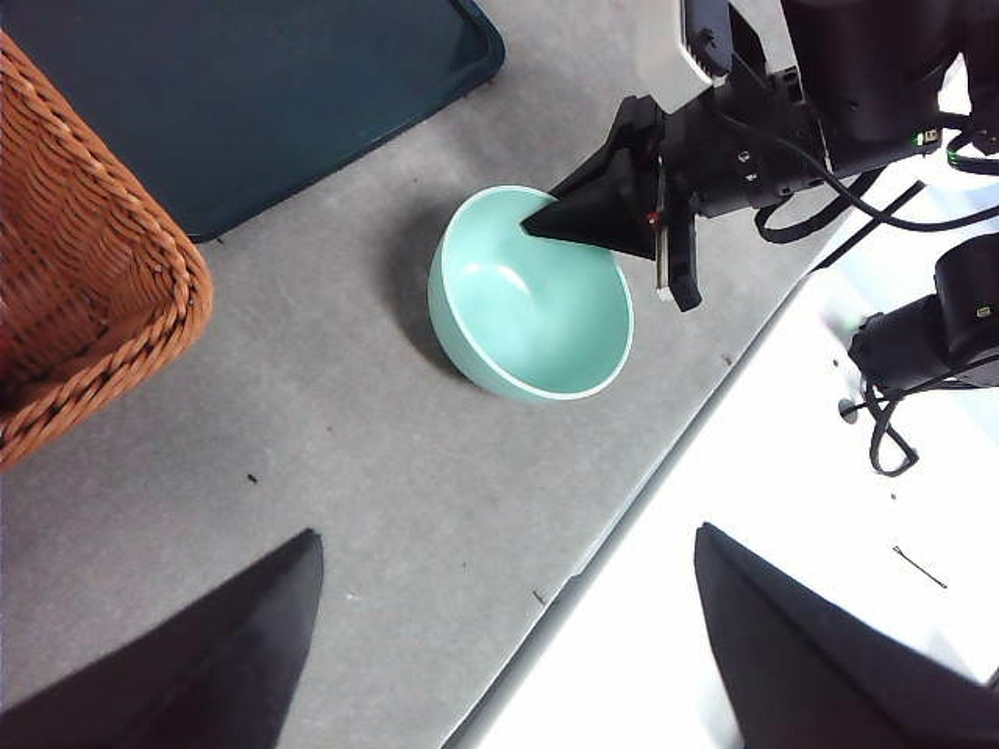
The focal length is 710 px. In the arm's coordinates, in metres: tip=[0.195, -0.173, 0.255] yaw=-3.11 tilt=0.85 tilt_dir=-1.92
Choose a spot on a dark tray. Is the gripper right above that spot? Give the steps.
Dark tray: pixel (230, 102)
Going straight down, the gripper lands at: (318, 634)
Gap right in the image ≈ -0.076 m
Gap up in the image ≈ 0.266 m
Image right, in the arm's axes = (cos(yaw), sin(yaw)) = (cos(-3.11), sin(-3.11)) = (-1.000, -0.032)
Image up, in the arm's axes = (-sin(yaw), cos(yaw)) = (0.032, -1.000)
Move = gap right × image right + gap up × image up = -0.076 × (-1.000, -0.032) + 0.266 × (0.032, -1.000) = (0.085, -0.264) m
New position = tip + move = (0.195, -0.173) + (0.085, -0.264) = (0.280, -0.437) m
Distance to move = √(0.085² + (-0.264)²) = 0.277 m
Lined up (within 0.02 m)? 0.277 ≥ 0.02, so no
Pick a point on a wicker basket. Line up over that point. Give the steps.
Wicker basket: pixel (105, 284)
Going straight down, the gripper lands at: (318, 634)
Gap right in the image ≈ -0.109 m
Gap up in the image ≈ 0.138 m
Image right, in the arm's axes = (cos(yaw), sin(yaw)) = (cos(-3.11), sin(-3.11)) = (-1.000, -0.032)
Image up, in the arm's axes = (-sin(yaw), cos(yaw)) = (0.032, -1.000)
Move = gap right × image right + gap up × image up = -0.109 × (-1.000, -0.032) + 0.138 × (0.032, -1.000) = (0.113, -0.135) m
New position = tip + move = (0.195, -0.173) + (0.113, -0.135) = (0.308, -0.308) m
Distance to move = √(0.113² + (-0.135)²) = 0.176 m
Lined up before moving (within 0.02 m)? 0.176 ≥ 0.02, so no
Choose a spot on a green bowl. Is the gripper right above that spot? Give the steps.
Green bowl: pixel (533, 315)
Going straight down, the gripper lands at: (318, 634)
Gap right in the image ≈ 0.104 m
Gap up in the image ≈ 0.177 m
Image right, in the arm's axes = (cos(yaw), sin(yaw)) = (cos(-3.11), sin(-3.11)) = (-1.000, -0.032)
Image up, in the arm's axes = (-sin(yaw), cos(yaw)) = (0.032, -1.000)
Move = gap right × image right + gap up × image up = 0.104 × (-1.000, -0.032) + 0.177 × (0.032, -1.000) = (-0.098, -0.180) m
New position = tip + move = (0.195, -0.173) + (-0.098, -0.180) = (0.097, -0.353) m
Distance to move = √((-0.098)² + (-0.180)²) = 0.205 m
Lined up (within 0.02 m)? 0.205 ≥ 0.02, so no
